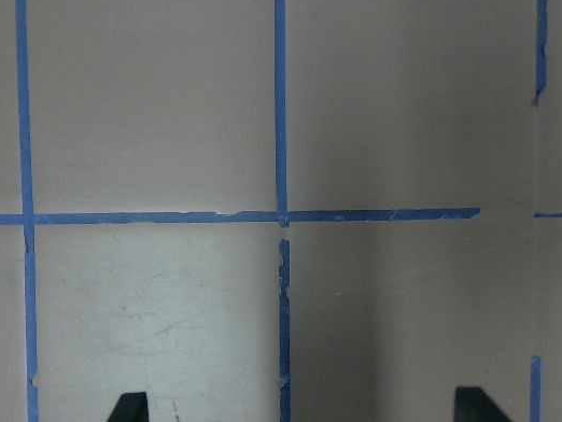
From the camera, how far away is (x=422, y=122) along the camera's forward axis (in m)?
0.476

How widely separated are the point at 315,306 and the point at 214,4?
11.72 inches

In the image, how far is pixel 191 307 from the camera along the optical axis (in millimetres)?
469

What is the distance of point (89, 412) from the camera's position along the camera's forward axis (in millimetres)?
466

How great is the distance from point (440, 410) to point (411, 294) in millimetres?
116

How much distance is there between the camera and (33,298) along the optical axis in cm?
46.2

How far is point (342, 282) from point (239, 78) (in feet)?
0.707

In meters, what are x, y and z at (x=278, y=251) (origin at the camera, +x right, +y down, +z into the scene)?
(-0.003, 0.038, 0.472)

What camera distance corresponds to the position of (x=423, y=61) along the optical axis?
475 millimetres

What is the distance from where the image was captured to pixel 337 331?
47.5cm

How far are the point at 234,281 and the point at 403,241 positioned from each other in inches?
6.46

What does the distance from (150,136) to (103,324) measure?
0.184 meters

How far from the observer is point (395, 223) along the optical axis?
1.563 feet

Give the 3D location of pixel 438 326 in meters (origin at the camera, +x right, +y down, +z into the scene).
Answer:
(0.150, 0.110, 0.480)

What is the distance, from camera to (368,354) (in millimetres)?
477

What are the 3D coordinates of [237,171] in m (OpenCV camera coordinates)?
(-0.041, -0.037, 0.469)

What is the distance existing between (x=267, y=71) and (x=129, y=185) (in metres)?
0.168

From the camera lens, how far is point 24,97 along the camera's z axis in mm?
459
